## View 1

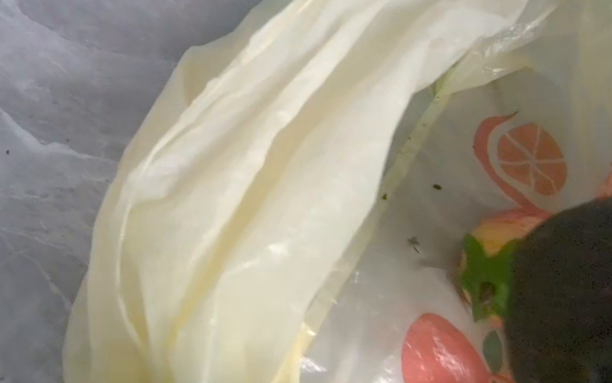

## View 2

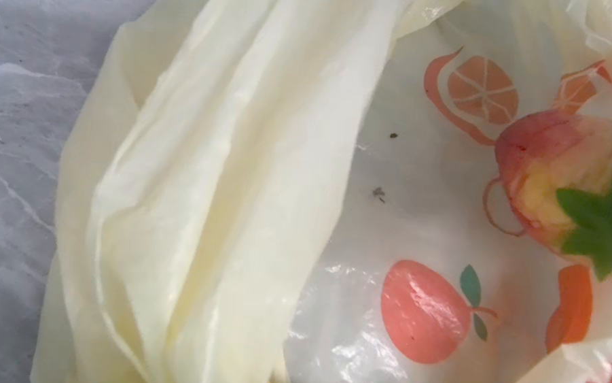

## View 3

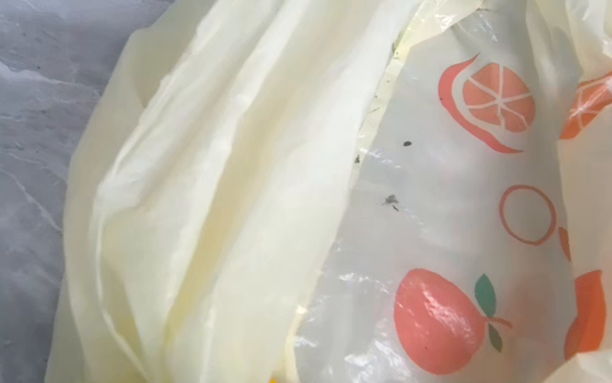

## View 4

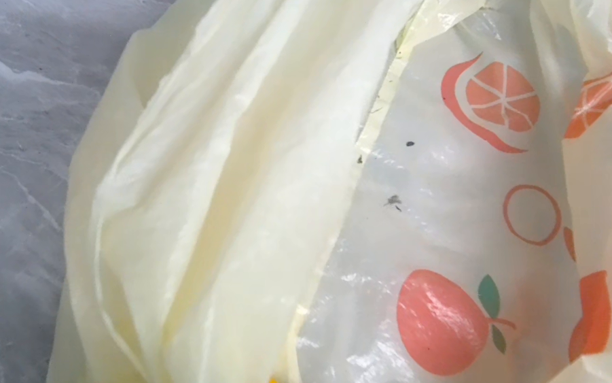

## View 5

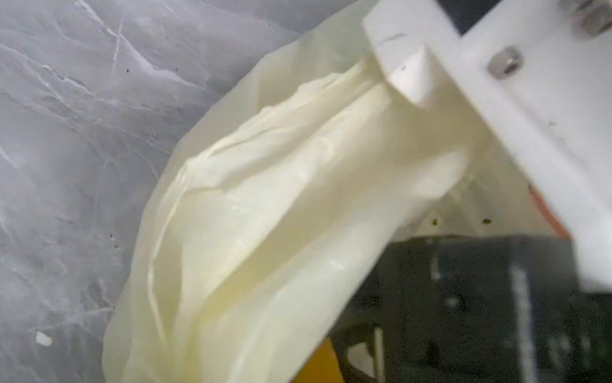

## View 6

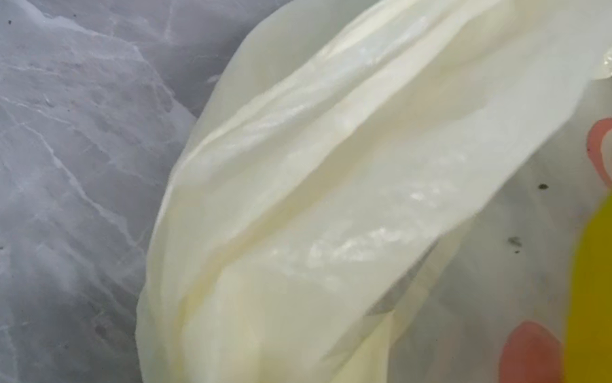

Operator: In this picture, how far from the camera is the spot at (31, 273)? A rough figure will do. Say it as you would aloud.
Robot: Fourteen centimetres.
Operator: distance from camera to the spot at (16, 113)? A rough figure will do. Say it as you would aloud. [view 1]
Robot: Eighteen centimetres.
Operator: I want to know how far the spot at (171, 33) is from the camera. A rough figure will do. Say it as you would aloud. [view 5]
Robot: Twenty-three centimetres.
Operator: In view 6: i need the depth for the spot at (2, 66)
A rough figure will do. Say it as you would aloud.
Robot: Fifteen centimetres.
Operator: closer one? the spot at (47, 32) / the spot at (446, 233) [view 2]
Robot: The spot at (47, 32).
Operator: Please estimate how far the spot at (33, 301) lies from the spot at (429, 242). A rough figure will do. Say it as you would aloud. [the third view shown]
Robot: Seventeen centimetres.
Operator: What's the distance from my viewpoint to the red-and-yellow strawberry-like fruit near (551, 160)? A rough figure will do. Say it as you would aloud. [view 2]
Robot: Twenty centimetres.
